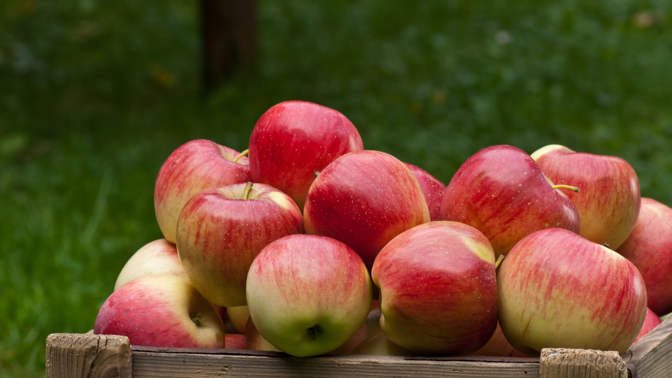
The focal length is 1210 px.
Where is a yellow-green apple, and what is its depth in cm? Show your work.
Location: (568, 295)
Endpoints: (498, 282), (645, 308)
Size in pixels = sqrt((645 - 498)^2 + (308 - 282)^2) = 149 px
Actual size ≈ 8.0 cm
Distance = focal length * actual size / size in pixels = 1210 * 8.0 / 149 = 65.0 cm
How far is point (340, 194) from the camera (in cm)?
68.3
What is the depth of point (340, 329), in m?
0.651
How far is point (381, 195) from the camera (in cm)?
68.7
